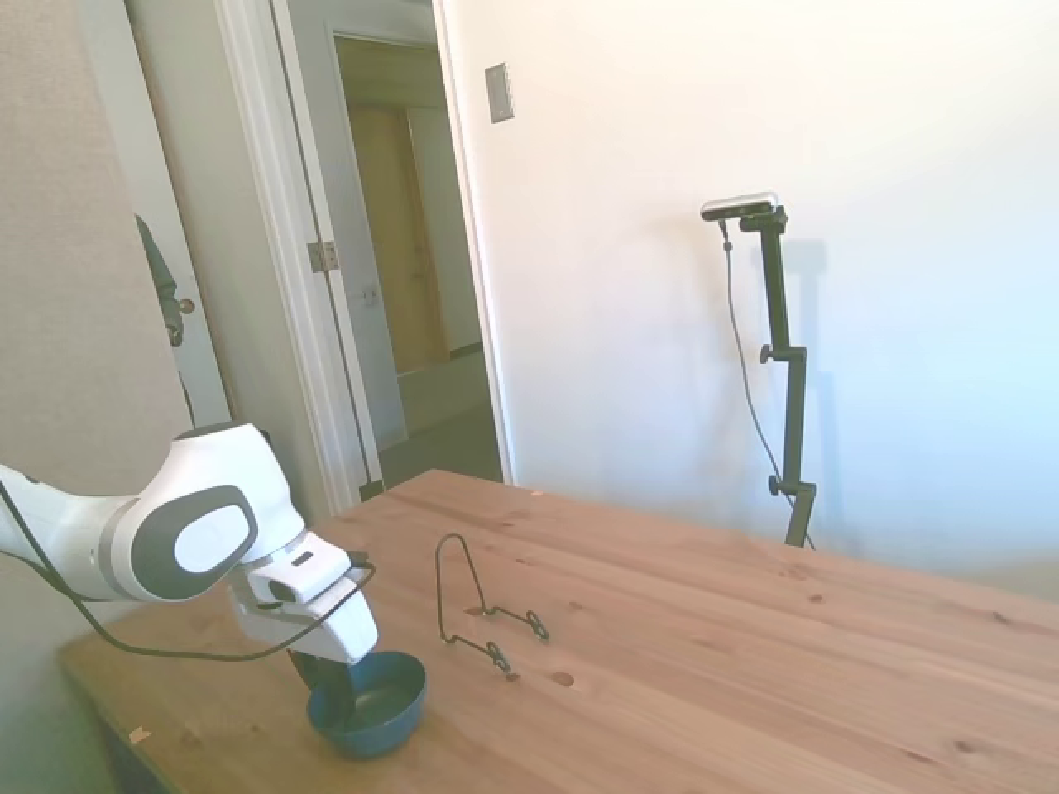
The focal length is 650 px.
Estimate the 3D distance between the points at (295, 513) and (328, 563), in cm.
7.0
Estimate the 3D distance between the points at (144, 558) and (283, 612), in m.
0.184
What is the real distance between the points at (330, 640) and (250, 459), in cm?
19.4
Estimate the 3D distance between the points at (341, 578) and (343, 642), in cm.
6.0
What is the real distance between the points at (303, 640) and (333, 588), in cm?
8.3
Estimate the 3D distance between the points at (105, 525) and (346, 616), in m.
0.223
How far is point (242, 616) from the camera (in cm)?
72.4
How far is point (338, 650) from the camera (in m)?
0.638
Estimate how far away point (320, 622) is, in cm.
64.2
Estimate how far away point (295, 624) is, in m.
0.665
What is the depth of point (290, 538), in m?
0.647
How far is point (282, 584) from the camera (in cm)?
61.7
